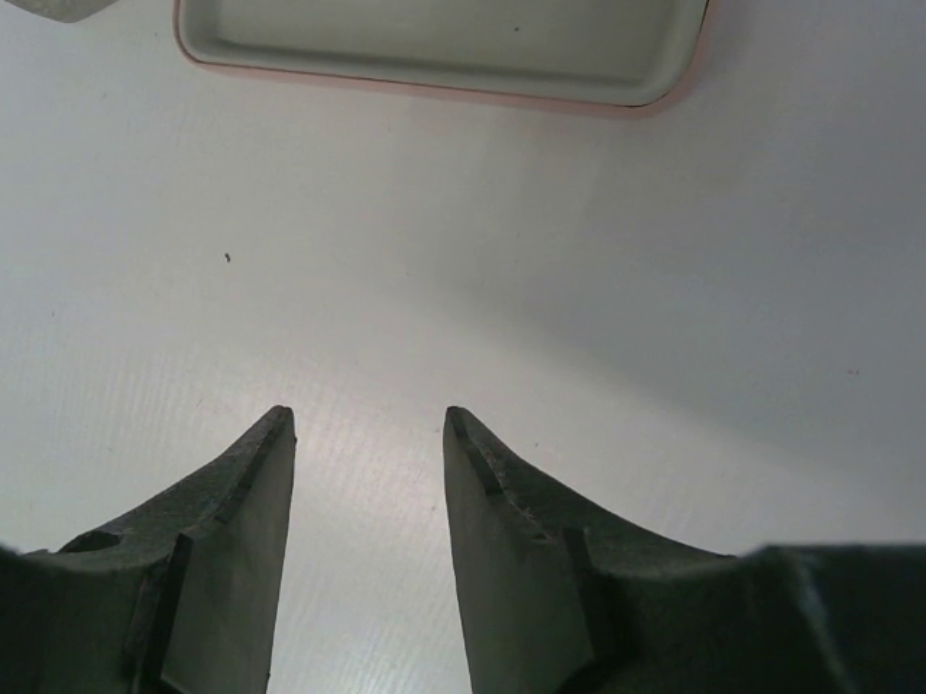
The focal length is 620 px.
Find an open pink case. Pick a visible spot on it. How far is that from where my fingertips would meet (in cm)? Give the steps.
Where the fingertips would meet: pixel (368, 419), depth ~ 14.9 cm
Open pink case: pixel (436, 44), depth ~ 18.5 cm
Forward = object depth - fingertip depth = 18.5 - 14.9 = 3.6 cm
Right of the fingertips ~ 2.0 cm
Down from the fingertips ~ -10.8 cm
Distance = sqrt(forward**2 + right**2 + down**2) = sqrt(3.6**2 + 2.0**2 + (-10.8)**2) = 11.6 cm
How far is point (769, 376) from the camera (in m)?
0.17
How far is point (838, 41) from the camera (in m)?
0.15
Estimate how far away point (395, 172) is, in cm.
19.8
